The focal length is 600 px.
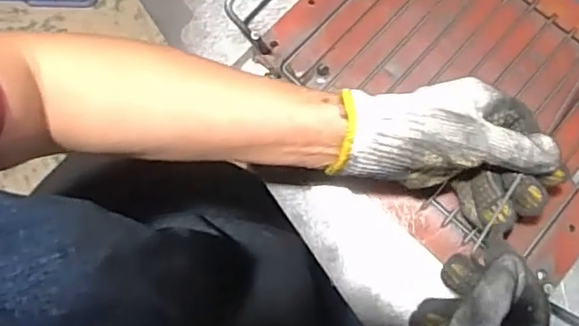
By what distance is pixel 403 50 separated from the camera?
1.586ft

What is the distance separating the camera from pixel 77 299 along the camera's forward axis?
0.949 feet

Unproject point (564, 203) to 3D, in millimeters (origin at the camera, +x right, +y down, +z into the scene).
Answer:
(213, 31, 442)

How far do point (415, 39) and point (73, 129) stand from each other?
0.872 ft

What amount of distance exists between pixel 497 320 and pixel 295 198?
199mm

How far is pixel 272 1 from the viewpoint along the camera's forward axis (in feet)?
1.701

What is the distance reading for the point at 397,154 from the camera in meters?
0.366

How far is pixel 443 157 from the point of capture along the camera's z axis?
36.0cm

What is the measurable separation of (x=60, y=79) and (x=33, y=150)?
5.3 centimetres

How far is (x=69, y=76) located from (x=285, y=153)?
0.132 meters

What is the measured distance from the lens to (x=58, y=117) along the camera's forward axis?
37.0 cm

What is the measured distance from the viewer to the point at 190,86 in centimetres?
37.2

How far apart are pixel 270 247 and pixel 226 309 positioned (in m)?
0.155

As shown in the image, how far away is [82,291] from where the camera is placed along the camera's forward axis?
0.294 metres

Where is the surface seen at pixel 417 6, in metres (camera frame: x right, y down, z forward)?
(0.110, -0.134, 0.489)

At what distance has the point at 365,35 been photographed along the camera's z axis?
0.490m

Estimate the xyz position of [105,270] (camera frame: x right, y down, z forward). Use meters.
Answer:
(-0.084, 0.049, 0.313)
